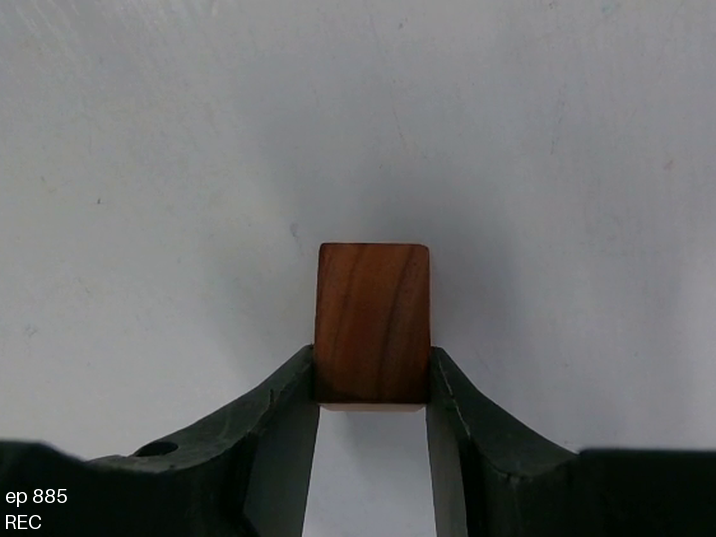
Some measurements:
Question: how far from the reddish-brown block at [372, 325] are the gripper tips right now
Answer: About 1.9 centimeters.

